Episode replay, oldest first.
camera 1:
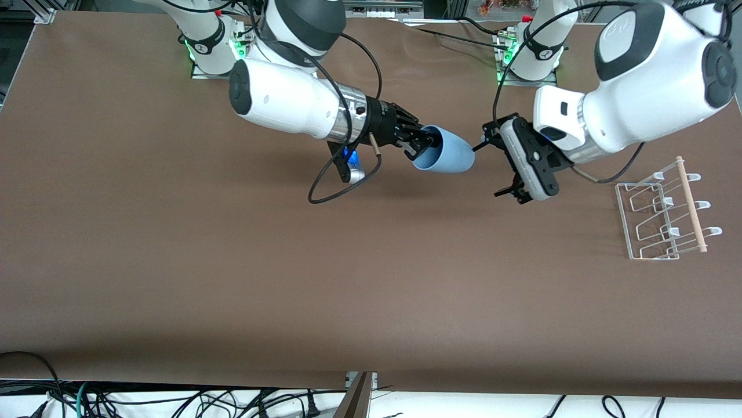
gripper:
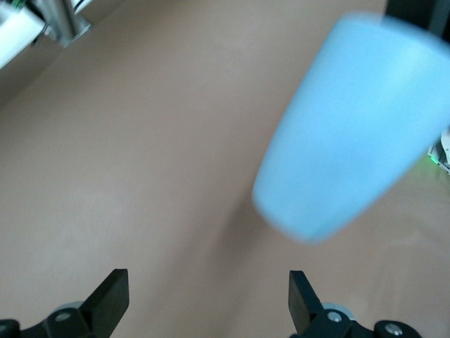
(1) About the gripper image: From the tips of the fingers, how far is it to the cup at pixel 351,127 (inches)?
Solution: 5
